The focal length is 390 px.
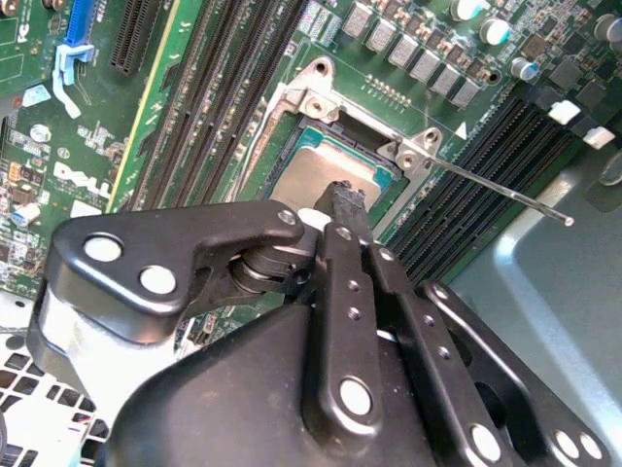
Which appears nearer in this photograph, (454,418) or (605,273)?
(454,418)

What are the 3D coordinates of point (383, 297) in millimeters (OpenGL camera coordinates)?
(20, -18, -106)

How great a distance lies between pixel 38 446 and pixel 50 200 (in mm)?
149

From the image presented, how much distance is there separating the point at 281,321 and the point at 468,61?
0.130 meters

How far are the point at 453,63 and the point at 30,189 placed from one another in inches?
7.68

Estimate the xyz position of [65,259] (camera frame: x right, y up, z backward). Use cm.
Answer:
(-4.1, -0.5, -6.4)

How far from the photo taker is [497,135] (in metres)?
0.163

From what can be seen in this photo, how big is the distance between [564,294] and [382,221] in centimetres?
8.2

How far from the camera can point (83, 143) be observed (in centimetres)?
16.8

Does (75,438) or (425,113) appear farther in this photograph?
(75,438)

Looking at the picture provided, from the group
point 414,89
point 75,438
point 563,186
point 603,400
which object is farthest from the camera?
point 75,438

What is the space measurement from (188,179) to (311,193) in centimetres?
5.6

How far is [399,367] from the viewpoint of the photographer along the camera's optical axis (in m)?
0.085

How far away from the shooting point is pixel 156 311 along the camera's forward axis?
65 millimetres

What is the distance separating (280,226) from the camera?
10.6 cm

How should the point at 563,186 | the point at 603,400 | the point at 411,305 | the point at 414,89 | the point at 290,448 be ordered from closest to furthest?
1. the point at 290,448
2. the point at 411,305
3. the point at 603,400
4. the point at 414,89
5. the point at 563,186

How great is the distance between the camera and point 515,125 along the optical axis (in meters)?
0.162

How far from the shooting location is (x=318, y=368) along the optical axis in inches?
2.61

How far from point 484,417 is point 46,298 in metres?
0.085

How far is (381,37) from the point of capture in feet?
0.455

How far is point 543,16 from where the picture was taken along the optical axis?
142mm

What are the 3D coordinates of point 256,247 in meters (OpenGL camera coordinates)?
(-0.015, -0.004, -0.105)
